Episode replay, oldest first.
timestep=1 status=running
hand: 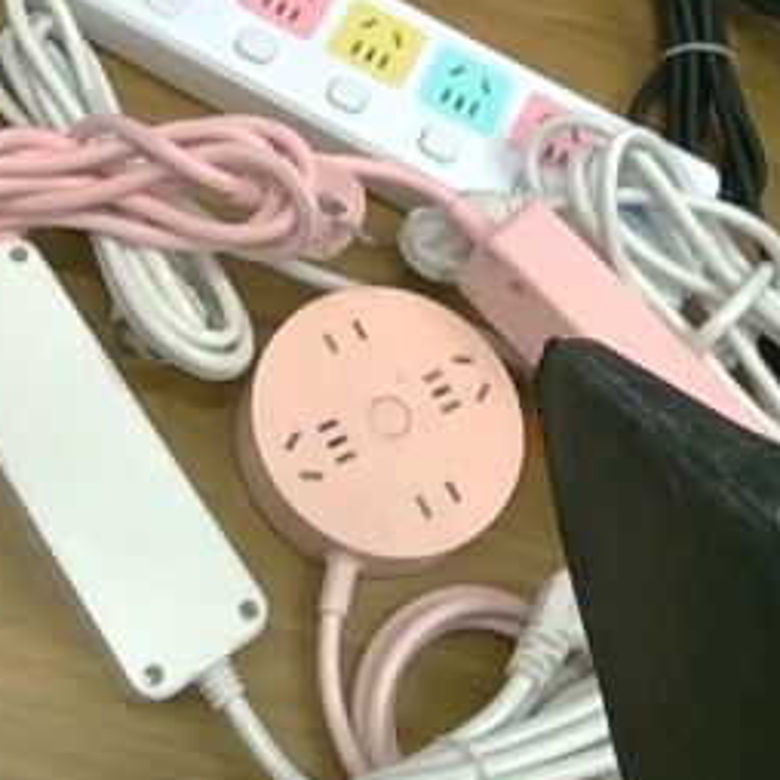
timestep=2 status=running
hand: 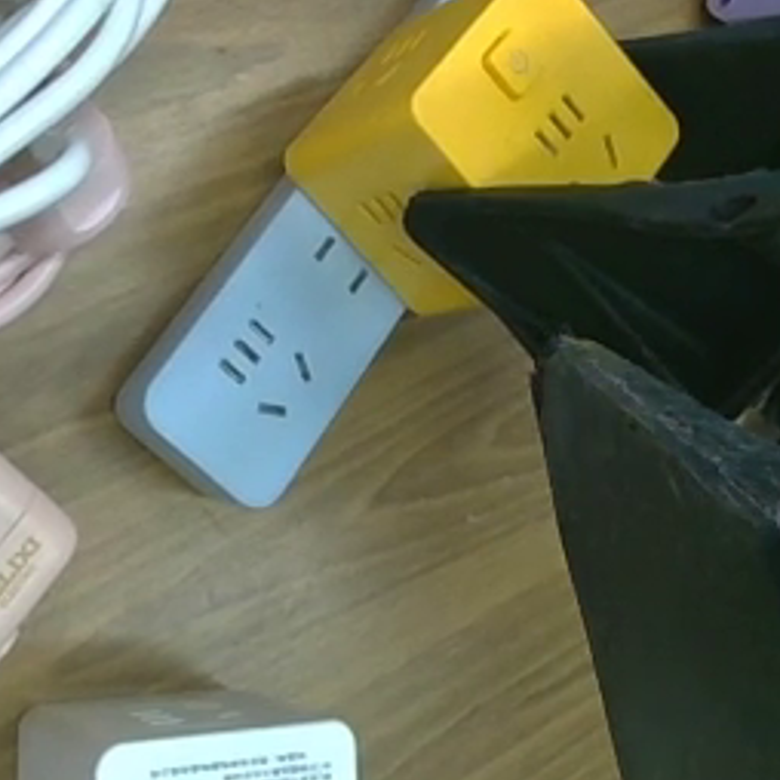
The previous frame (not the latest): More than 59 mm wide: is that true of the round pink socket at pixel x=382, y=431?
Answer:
Yes
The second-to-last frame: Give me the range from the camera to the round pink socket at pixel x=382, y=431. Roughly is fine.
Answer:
418 mm
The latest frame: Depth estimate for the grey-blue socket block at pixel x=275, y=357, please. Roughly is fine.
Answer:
297 mm
